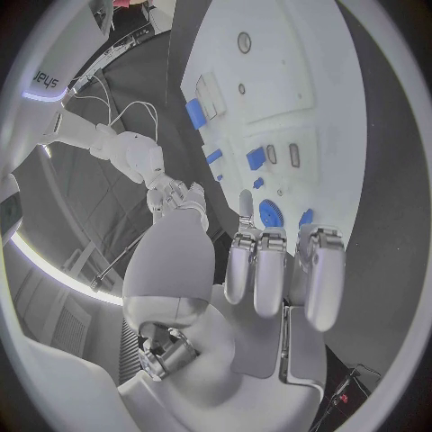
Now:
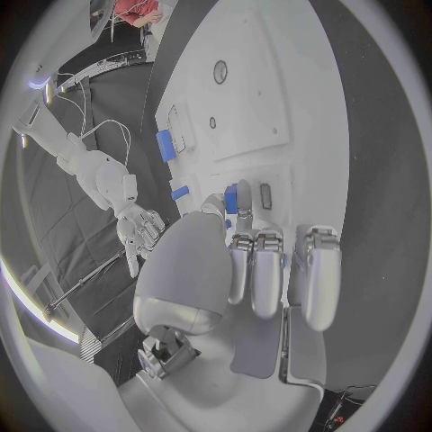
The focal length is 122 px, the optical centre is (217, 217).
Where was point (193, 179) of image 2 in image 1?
[226, 142]
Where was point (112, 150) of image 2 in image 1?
[141, 128]
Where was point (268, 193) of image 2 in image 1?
[296, 152]
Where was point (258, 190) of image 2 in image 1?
[288, 149]
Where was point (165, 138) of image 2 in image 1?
[195, 107]
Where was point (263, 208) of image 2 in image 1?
[292, 166]
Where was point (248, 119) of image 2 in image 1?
[275, 85]
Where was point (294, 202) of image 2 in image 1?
[320, 161]
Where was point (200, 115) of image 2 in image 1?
[228, 83]
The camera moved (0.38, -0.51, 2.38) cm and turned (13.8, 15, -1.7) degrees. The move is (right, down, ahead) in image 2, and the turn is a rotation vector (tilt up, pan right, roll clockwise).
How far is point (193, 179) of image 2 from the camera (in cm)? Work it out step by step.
In image 1: (226, 142)
Lens distortion: too large to triangulate
Estimated depth ≈ 23.8 cm
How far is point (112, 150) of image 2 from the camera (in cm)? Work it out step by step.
In image 1: (141, 128)
Lens distortion: too large to triangulate
Estimated depth ≈ 70.5 cm
